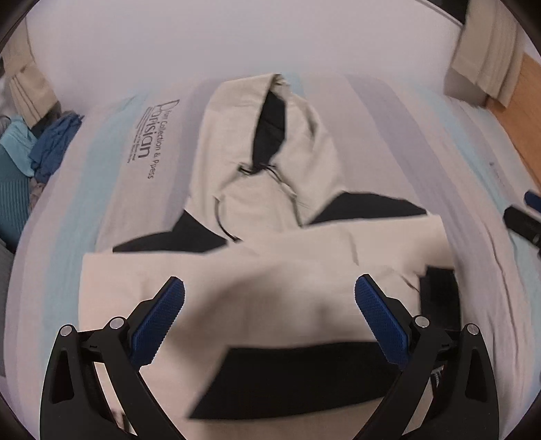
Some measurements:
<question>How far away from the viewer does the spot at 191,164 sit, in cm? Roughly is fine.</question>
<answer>Estimated at 34 centimetres.</answer>
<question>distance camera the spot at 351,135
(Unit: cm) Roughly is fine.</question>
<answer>It's roughly 39 centimetres from the lens.</answer>
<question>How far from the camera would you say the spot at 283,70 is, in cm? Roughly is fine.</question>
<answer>52 centimetres.</answer>
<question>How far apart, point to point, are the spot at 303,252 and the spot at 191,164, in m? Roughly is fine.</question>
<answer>About 0.24 metres apart.</answer>
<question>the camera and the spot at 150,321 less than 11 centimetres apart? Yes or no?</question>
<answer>Yes.</answer>
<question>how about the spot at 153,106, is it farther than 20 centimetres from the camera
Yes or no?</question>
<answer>Yes.</answer>
